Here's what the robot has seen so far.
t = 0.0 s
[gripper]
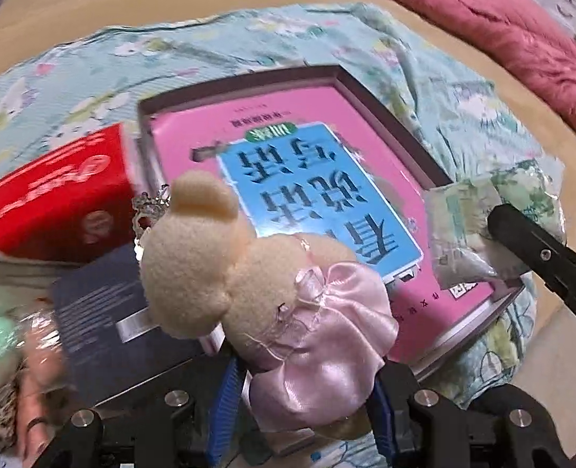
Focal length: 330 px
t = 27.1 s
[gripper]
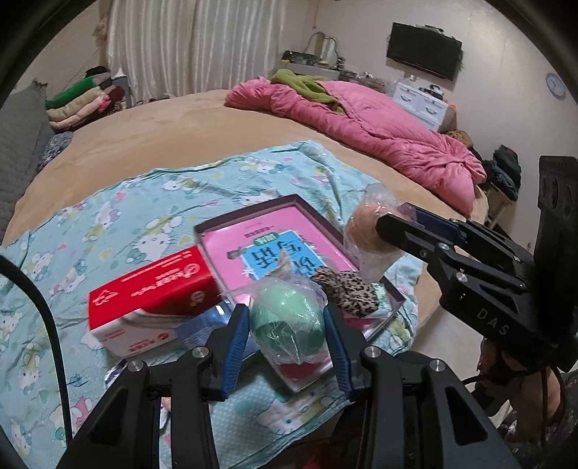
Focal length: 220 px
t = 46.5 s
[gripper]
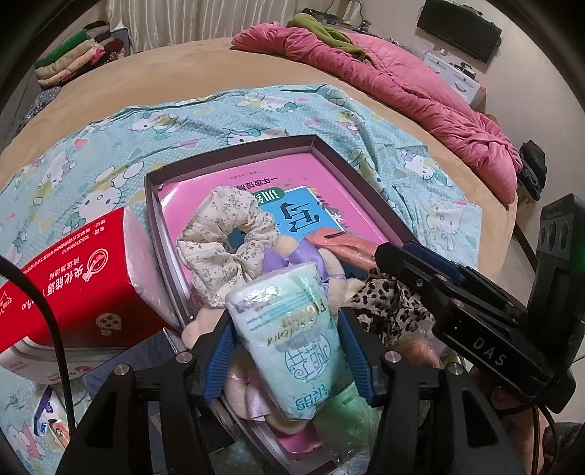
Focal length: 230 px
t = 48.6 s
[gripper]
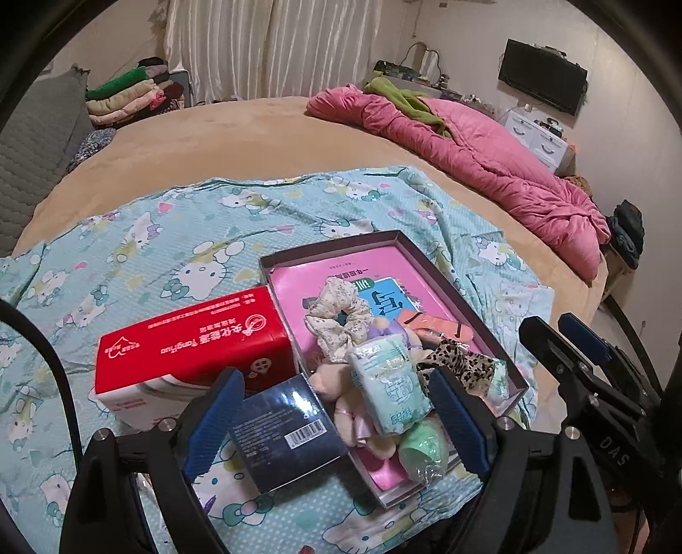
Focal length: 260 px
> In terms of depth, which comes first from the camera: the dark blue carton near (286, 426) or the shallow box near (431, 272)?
The dark blue carton.
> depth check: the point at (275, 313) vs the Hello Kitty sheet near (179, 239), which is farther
The Hello Kitty sheet near (179, 239).
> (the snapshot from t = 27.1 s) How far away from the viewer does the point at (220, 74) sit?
222.5 cm.
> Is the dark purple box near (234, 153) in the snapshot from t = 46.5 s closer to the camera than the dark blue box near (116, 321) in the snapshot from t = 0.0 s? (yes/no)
No.
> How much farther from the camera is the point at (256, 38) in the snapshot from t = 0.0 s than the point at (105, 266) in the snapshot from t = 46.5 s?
33.1 cm.
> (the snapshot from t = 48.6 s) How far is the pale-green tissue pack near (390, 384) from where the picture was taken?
18.6 cm.
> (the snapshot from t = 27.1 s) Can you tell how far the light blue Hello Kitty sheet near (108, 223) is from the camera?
38.2 cm.
